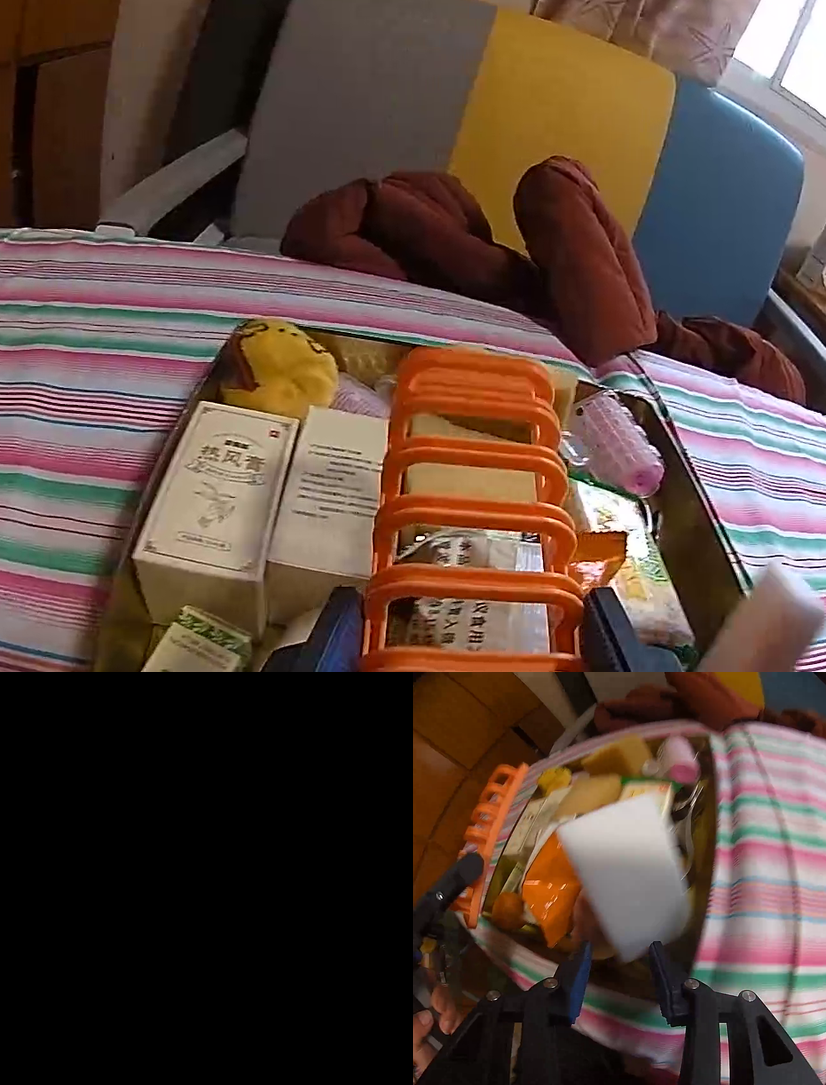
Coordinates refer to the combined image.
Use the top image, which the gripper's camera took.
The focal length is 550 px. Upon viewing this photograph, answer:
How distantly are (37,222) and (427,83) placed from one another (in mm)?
823

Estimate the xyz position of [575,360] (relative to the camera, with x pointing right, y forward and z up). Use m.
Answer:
(0.142, 0.466, -0.019)

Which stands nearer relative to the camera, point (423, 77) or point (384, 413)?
point (384, 413)

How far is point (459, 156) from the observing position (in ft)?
3.034

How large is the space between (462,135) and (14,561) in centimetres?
89.1

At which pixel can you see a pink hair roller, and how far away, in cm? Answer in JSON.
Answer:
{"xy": [625, 445], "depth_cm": 27.5}

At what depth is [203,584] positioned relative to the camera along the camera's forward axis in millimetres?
167

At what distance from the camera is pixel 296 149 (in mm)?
923

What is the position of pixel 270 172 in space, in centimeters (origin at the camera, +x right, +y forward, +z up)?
(-25.6, 93.6, 30.1)

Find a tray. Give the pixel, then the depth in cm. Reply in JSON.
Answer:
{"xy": [706, 534], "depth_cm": 24.0}

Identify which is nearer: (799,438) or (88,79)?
(799,438)

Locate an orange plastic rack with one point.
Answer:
(474,545)

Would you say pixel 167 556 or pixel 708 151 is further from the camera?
pixel 708 151

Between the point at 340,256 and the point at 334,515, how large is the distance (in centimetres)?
33.4

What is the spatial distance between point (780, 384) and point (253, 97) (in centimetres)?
100.1

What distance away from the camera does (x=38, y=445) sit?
0.253 m

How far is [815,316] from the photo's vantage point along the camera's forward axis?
103.7 cm

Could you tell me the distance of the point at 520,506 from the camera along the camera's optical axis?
0.124 m

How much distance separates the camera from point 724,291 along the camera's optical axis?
3.277 feet

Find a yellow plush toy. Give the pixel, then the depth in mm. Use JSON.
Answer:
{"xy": [284, 361], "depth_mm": 270}

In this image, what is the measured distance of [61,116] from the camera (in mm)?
931
